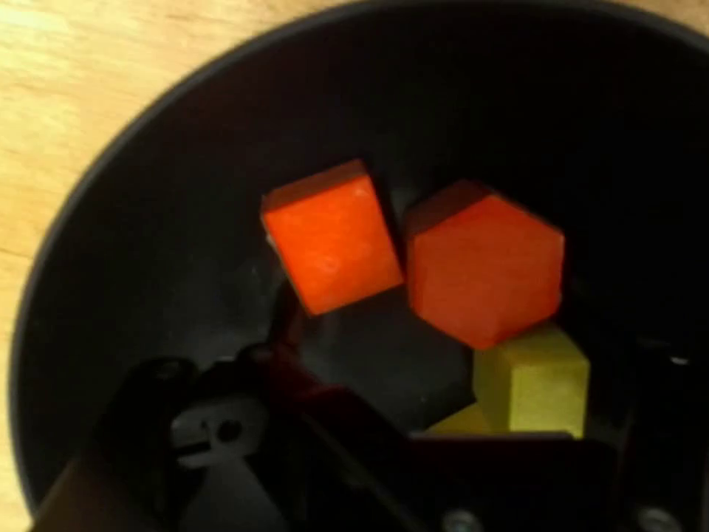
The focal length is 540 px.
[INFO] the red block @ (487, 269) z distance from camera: 0.13 m
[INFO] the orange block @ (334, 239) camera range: 0.14 m
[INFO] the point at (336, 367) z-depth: 0.17 m
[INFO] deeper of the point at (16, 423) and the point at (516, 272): the point at (516, 272)
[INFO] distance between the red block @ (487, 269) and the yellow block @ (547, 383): 0.03 m
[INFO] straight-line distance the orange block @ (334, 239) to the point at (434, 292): 0.03 m
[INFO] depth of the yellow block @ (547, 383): 0.13 m
